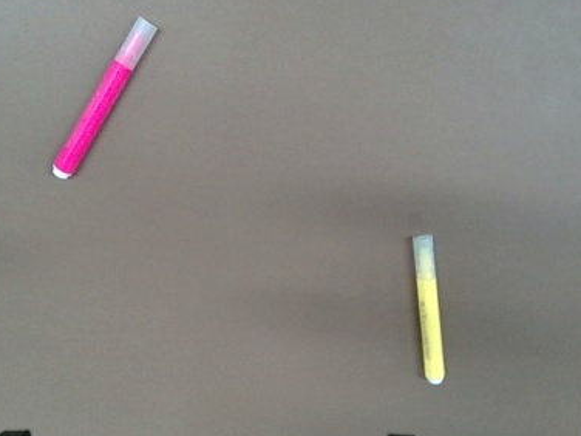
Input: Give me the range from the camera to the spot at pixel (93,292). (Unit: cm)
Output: 47.7 cm
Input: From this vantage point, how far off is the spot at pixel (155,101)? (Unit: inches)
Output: 17.5 in
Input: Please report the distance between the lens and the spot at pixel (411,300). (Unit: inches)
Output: 19.9 in
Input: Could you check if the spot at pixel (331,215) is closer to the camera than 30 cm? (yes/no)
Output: no
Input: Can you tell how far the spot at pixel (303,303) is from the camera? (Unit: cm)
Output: 49.7 cm
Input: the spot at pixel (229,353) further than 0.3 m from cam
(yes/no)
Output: yes
